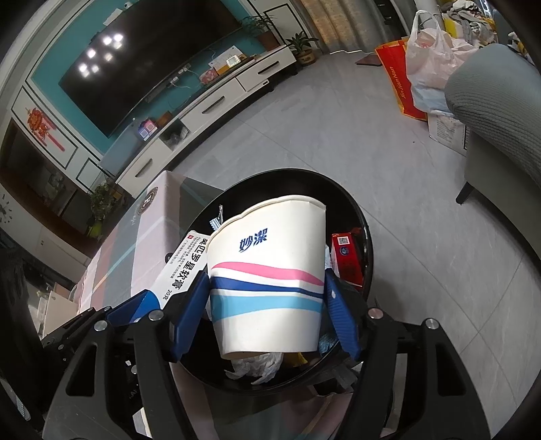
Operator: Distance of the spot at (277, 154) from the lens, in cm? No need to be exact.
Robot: 103 cm
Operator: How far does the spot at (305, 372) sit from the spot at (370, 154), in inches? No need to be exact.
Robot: 32 in
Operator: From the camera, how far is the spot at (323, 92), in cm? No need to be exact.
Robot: 119 cm
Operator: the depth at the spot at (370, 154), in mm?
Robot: 717 mm
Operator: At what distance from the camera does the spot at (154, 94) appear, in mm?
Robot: 1483 mm
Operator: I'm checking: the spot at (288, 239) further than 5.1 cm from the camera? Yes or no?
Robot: Yes
